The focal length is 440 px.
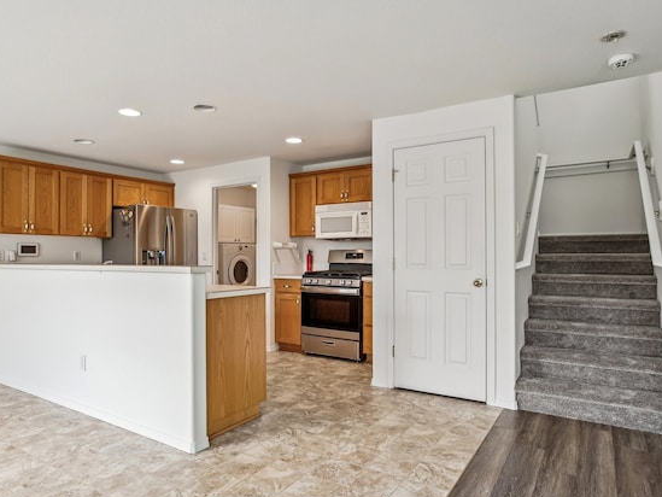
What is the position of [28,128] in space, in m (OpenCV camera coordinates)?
(-2.79, -1.11, 4.00)

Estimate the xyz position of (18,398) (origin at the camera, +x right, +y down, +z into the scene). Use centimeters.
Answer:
(-253, 121, 350)

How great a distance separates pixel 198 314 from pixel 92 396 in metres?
1.27

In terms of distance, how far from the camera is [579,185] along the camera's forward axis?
17.1 ft

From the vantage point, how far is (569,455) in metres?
2.55

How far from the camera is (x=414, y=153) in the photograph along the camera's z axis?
3728mm

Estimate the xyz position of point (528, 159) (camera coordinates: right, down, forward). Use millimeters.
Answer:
(1841, -827, 4153)

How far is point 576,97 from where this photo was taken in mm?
5232

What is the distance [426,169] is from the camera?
3.68 m

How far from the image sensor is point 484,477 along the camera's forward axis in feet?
7.52

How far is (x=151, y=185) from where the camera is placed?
593 centimetres

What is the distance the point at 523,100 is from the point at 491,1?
2159mm

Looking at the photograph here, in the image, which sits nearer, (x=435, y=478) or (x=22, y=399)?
(x=435, y=478)

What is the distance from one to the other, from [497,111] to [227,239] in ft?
14.0

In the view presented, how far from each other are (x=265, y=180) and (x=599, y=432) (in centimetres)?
408

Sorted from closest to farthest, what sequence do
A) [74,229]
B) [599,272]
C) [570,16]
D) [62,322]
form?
1. [570,16]
2. [62,322]
3. [599,272]
4. [74,229]

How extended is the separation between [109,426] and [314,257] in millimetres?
3354

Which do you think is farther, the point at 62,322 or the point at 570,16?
the point at 62,322

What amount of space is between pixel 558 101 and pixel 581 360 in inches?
132

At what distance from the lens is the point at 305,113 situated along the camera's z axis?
12.1 ft

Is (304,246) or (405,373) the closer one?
(405,373)

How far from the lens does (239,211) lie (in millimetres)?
6900

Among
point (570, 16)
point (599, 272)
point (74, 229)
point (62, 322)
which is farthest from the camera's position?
point (74, 229)
